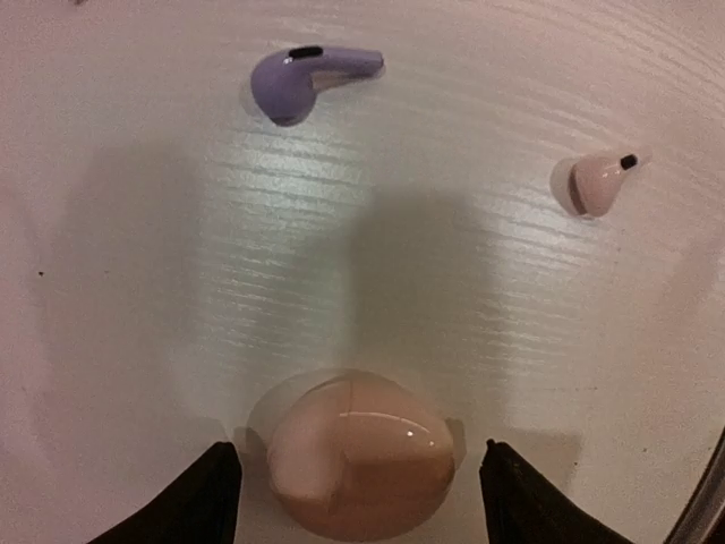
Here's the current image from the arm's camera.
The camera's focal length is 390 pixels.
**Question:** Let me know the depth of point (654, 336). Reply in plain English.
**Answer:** Close to 4.0 inches.

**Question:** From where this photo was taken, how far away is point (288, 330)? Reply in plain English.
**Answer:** Maybe 3.9 inches.

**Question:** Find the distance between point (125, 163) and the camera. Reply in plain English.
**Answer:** Close to 3.6 inches.

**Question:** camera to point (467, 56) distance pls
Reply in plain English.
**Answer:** Approximately 3.6 inches.

